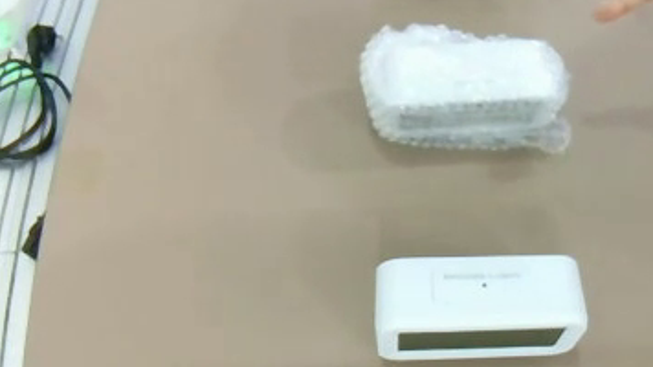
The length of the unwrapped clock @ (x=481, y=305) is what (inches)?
5.2 inches
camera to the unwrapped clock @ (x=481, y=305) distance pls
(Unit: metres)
0.408 metres
